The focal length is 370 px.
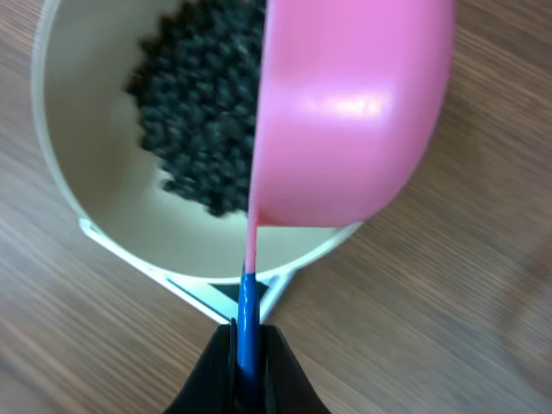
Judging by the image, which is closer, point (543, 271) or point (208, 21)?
point (208, 21)

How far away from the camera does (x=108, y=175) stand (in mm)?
195

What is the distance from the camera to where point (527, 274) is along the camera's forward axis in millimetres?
244

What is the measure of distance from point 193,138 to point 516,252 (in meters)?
0.211

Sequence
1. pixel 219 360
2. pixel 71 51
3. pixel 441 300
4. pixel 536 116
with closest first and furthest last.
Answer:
pixel 219 360 < pixel 71 51 < pixel 536 116 < pixel 441 300

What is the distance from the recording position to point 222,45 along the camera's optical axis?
19.5 cm

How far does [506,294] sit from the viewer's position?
24.7 centimetres

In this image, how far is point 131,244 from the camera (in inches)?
6.93

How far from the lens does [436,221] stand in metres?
0.248

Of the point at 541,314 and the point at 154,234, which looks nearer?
the point at 154,234

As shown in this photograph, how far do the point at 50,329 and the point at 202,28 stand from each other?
0.279 metres

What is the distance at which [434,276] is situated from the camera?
0.829 feet

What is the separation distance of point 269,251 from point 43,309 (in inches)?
9.77

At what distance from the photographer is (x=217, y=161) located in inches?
8.21

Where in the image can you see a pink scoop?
(357,115)

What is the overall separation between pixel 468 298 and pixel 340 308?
8.2 cm

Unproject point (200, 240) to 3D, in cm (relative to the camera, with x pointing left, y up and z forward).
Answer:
(4.1, -1.8, 19.8)

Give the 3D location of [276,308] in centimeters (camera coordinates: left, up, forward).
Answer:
(0.0, -7.4, 27.3)
